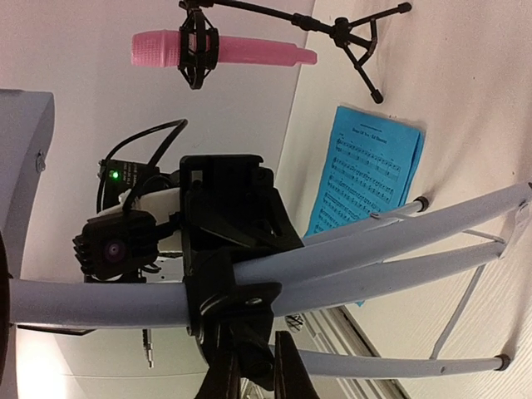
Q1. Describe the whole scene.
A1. The view is turned on its side, with a pale surface along the right and light walls behind. A pink microphone in a black holder stands on a small tripod near a blue sheet of music. Closer to the camera are thick grey tubes joined by black clamps, along with a small black camera-like device, a cable and a glowing green light.

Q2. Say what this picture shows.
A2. It shows a sideways view of a pink microphone on a small black tripod, a blue sheet of printed music, and grey tubular legs with black fittings on a pale surface.

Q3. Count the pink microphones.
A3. There is one pink microphone.

